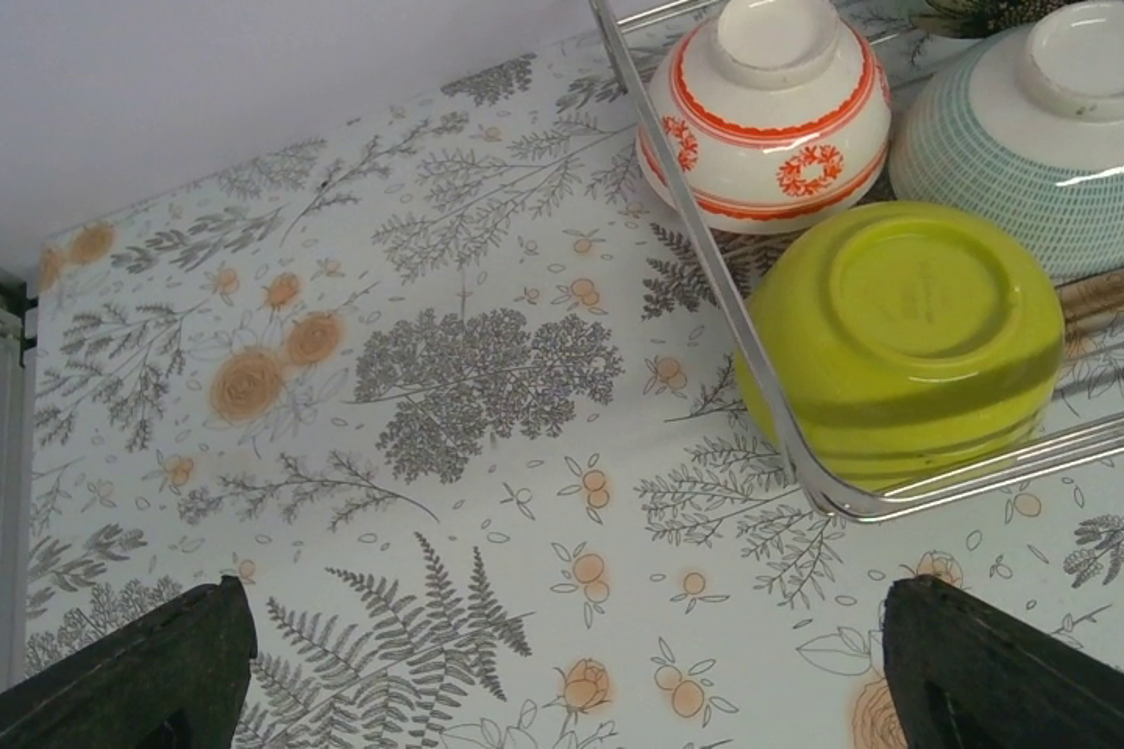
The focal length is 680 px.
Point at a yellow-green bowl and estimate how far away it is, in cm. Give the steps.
Position in the image: (904, 303)
Edges: (783, 390), (1046, 277)
Apparent span = sqrt((1046 - 783)^2 + (390 - 277)^2) = 286 px
Real span: about 9.0 cm
Depth = focal length * real span / apparent span = 680 * 9.0 / 286 = 21.4 cm
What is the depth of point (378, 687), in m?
0.27
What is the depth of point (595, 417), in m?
0.30
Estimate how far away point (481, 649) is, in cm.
27.3
